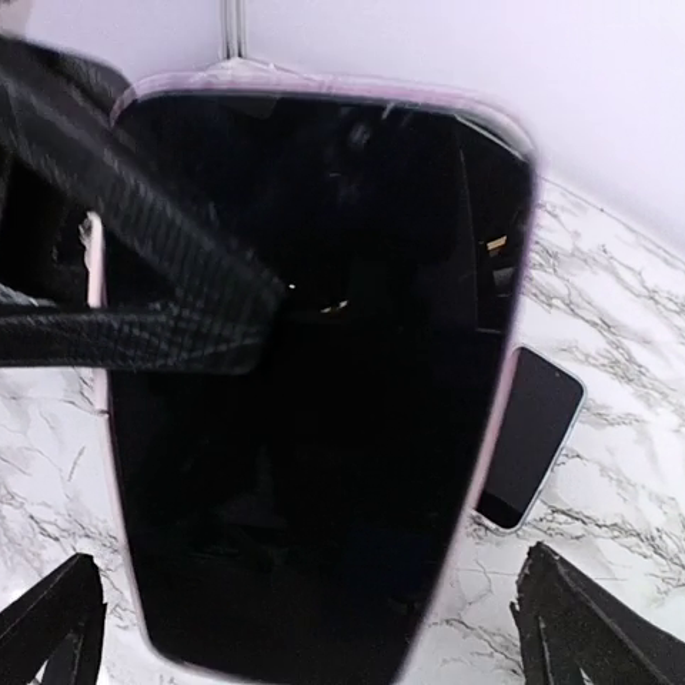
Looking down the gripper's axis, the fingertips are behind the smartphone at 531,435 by 20 centimeters.
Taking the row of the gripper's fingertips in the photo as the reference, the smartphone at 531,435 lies above it.
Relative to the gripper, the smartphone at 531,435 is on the right.
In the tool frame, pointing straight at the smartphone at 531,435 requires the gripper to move down.
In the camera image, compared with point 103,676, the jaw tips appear higher.
